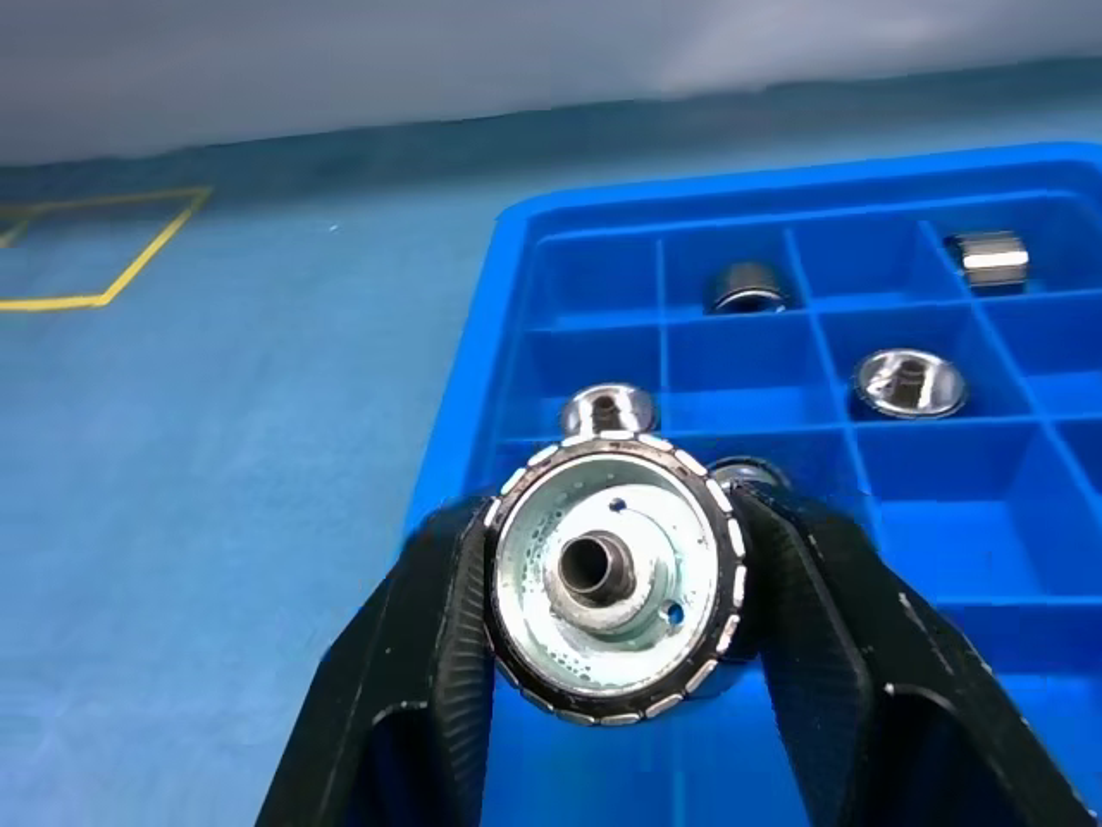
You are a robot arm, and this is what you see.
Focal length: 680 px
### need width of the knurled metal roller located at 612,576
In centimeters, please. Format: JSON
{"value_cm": 3.2}

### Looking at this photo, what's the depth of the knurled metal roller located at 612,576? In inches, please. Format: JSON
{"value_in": 3.2}

